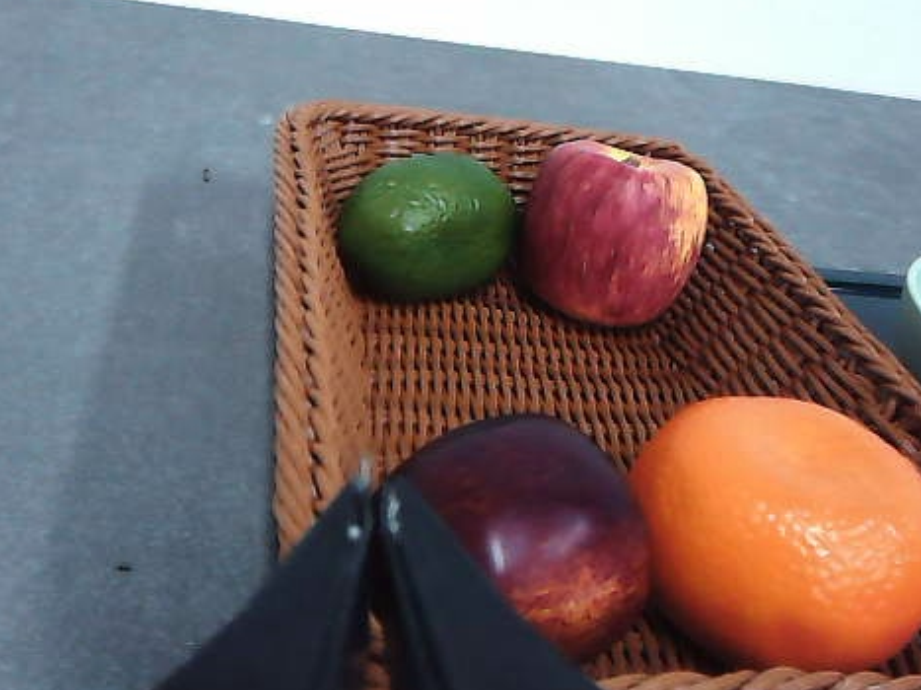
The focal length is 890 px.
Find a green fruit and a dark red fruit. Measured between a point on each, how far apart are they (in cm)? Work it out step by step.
Green fruit: pixel (426, 227), depth ≈ 33.7 cm
Dark red fruit: pixel (539, 527), depth ≈ 19.6 cm
Difference across the image ≈ 7.8 cm
Depth difference = 33.7 - 19.6 = 14.1 cm
Total distance = sqrt(difference across the image^2 + depth difference^2) = sqrt(7.8^2 + 14.1^2) = 16.1 cm
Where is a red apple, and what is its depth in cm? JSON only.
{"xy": [616, 231], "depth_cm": 33.6}
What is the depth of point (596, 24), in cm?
73.3
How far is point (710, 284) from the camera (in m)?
0.36
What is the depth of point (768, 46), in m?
0.76
